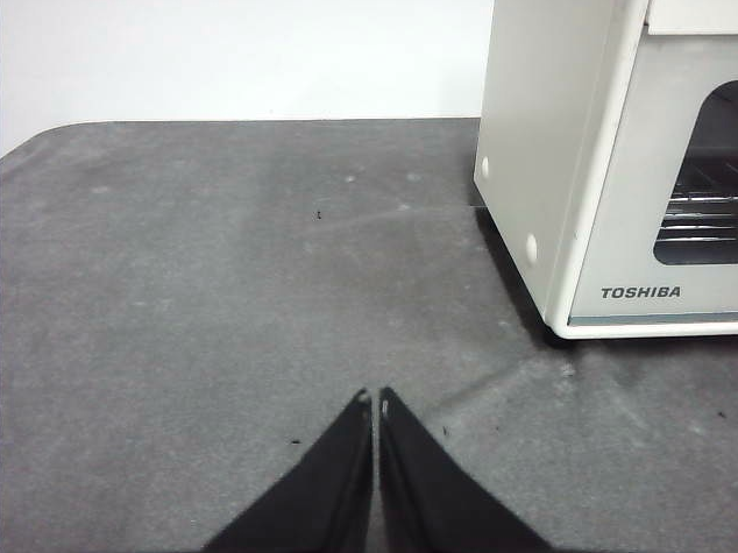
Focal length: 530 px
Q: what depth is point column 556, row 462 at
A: Measured from the camera, point column 556, row 462 is 24.6 cm away.
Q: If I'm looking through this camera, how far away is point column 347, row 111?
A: Point column 347, row 111 sits 68.4 cm from the camera.
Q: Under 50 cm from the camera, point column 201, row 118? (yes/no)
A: No.
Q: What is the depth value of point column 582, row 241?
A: The estimated depth of point column 582, row 241 from the camera is 24.8 cm.
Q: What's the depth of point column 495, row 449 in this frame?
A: Point column 495, row 449 appears at a camera distance of 25.3 cm.
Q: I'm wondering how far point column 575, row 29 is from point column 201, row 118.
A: The straight-line distance between point column 201, row 118 and point column 575, row 29 is 54.5 cm.
